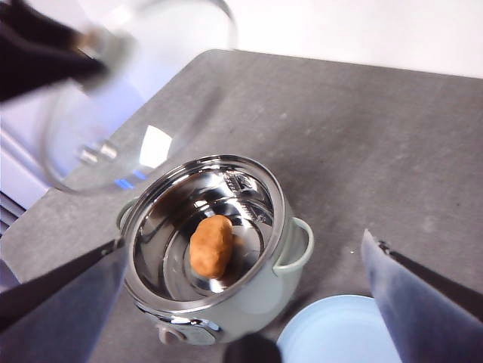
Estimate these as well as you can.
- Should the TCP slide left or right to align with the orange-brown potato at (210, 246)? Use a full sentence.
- To center on the orange-brown potato at (210, 246), the arm must translate left.
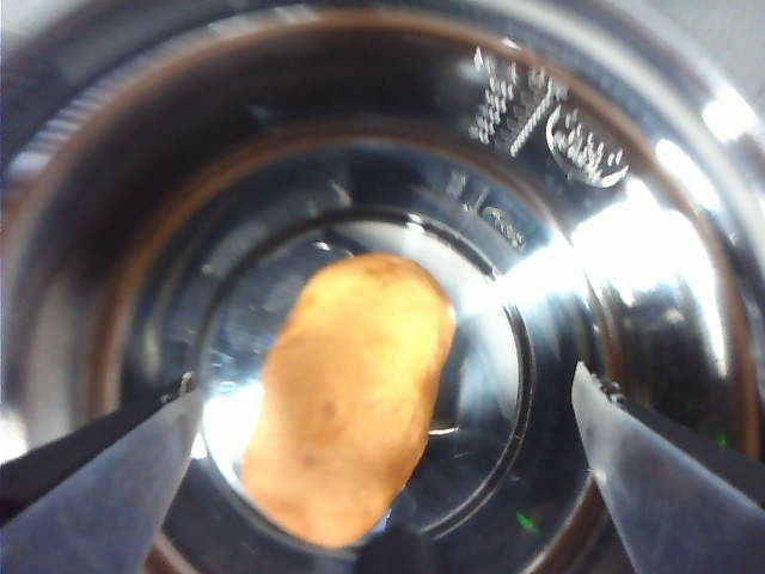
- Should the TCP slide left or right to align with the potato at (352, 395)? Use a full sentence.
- To center on the potato at (352, 395), the arm must translate left.
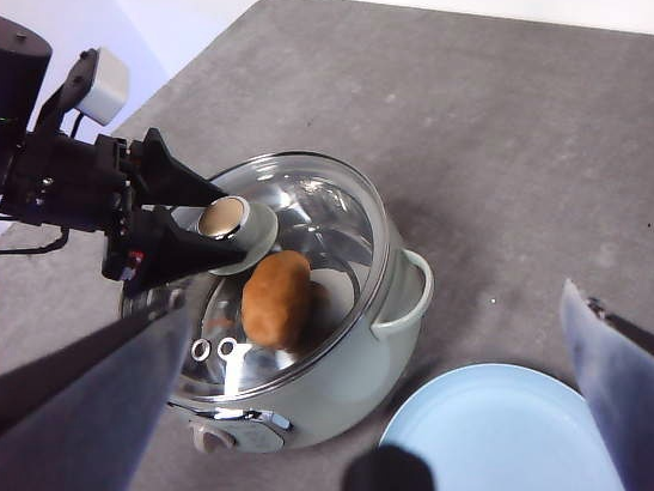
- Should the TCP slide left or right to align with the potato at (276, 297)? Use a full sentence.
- To center on the potato at (276, 297), the arm must translate left.
